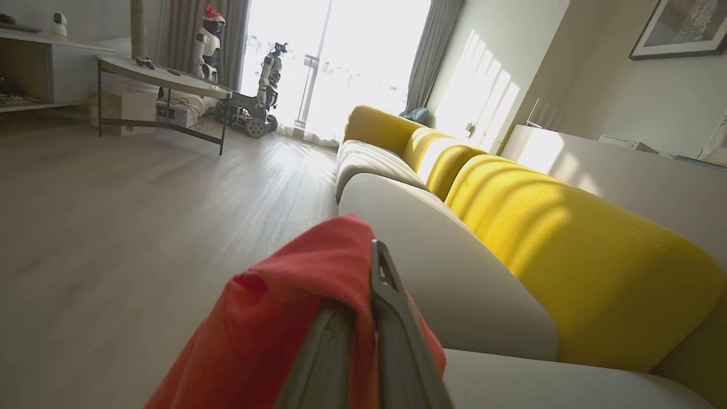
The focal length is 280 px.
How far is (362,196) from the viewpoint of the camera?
1.234 m

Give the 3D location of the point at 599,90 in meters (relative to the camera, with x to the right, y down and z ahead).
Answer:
(1.401, -0.680, 1.632)

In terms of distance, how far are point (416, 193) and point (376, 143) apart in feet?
4.885

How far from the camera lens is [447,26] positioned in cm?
341.0

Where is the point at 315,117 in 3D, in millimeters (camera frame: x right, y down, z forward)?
(-614, -1145, 3734)

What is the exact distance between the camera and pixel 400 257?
78.2 centimetres

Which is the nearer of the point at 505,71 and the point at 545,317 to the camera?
the point at 545,317

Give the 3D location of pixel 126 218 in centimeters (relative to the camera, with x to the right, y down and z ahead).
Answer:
(-97.2, 5.6, 115.4)

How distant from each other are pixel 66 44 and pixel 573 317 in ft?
8.823

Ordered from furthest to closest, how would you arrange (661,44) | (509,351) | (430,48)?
(430,48) > (661,44) > (509,351)

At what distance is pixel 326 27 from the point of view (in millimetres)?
3418

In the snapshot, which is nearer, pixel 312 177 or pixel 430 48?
pixel 312 177

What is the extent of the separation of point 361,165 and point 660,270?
4.542 feet

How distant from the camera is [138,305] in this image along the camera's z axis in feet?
2.662

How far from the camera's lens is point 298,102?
366.8 centimetres

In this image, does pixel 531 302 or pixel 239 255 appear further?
pixel 239 255

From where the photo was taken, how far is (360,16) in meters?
3.406

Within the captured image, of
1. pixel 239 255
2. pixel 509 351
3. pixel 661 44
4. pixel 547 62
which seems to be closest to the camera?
pixel 509 351

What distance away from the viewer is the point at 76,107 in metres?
2.037

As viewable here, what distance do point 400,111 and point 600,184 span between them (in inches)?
114.57

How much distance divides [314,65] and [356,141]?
1.592 meters

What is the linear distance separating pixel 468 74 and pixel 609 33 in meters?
1.196

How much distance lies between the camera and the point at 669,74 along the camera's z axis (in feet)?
4.209
